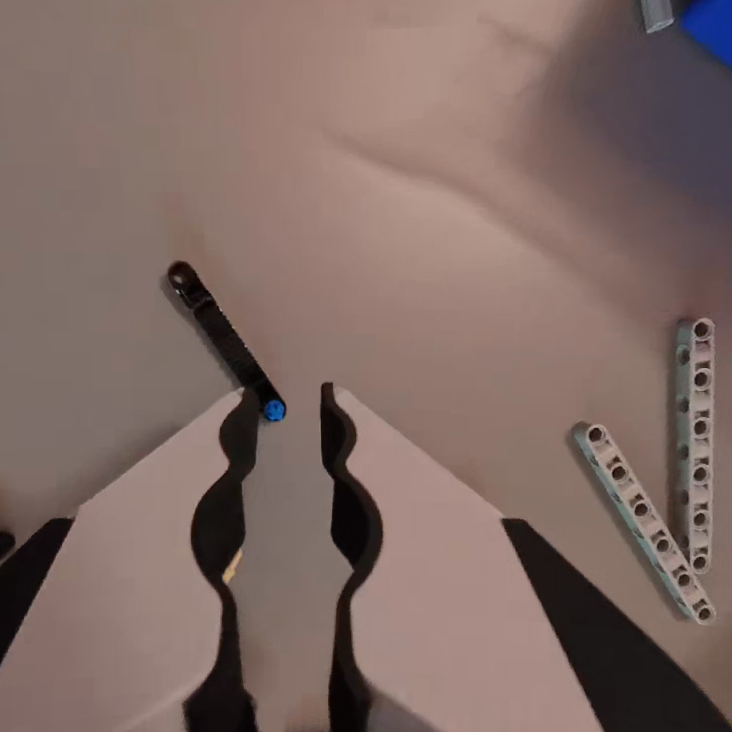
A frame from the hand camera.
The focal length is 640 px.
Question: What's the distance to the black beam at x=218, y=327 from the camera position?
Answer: About 19.2 cm

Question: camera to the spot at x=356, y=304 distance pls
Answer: About 20.8 cm

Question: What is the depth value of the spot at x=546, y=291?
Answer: About 22.1 cm

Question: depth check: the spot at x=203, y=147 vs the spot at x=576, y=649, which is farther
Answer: The spot at x=203, y=147

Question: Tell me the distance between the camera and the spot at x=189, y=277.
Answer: About 19.0 cm

